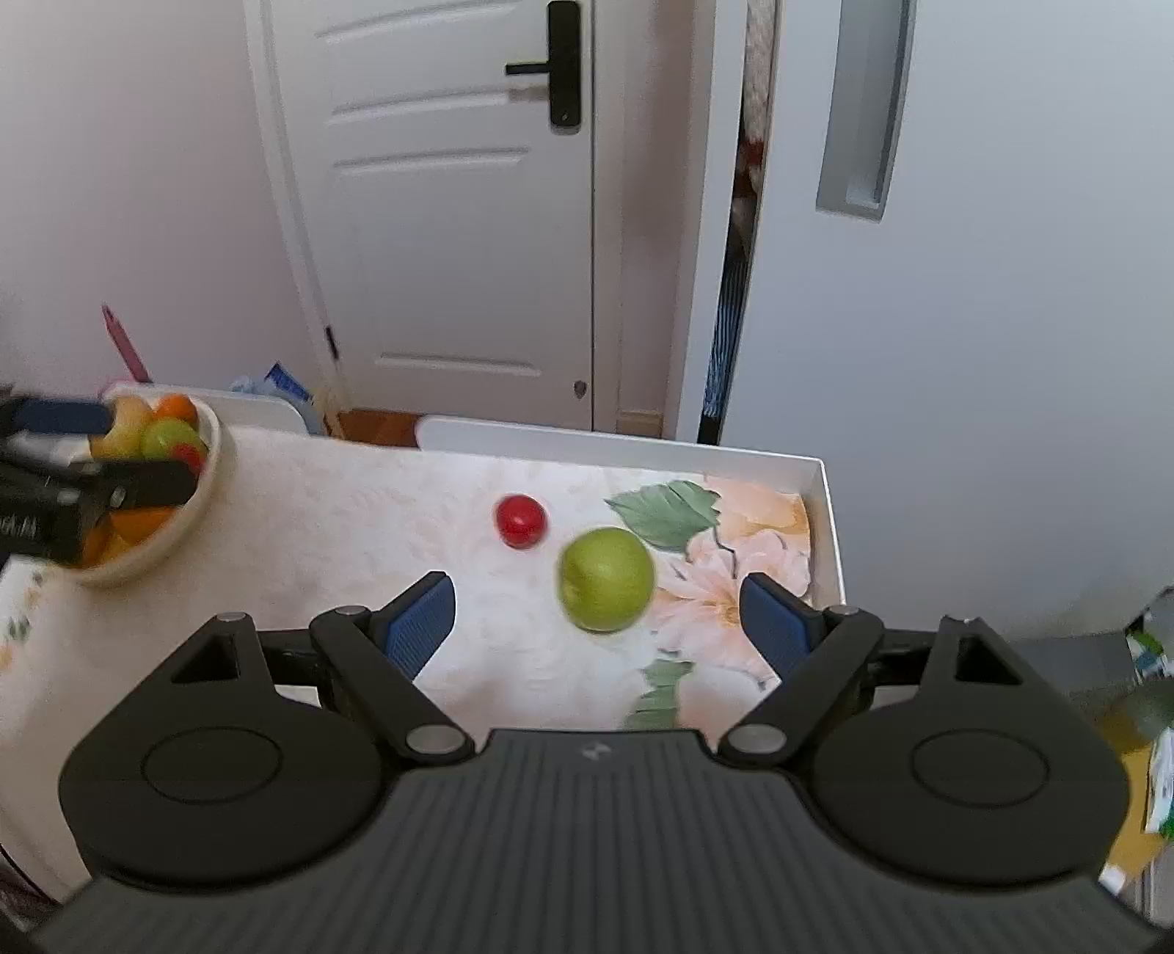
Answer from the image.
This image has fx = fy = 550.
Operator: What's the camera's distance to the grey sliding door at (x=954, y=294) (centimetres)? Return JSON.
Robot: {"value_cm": 26.5}
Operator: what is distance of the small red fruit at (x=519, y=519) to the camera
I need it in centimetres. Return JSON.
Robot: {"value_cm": 29.4}
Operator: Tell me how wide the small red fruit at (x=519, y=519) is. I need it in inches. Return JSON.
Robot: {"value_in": 1.2}
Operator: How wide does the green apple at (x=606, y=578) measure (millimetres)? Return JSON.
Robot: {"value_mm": 47}
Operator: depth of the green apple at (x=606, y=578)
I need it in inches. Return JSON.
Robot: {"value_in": 9.6}
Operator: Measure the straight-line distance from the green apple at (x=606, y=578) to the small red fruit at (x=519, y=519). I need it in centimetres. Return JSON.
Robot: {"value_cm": 7.2}
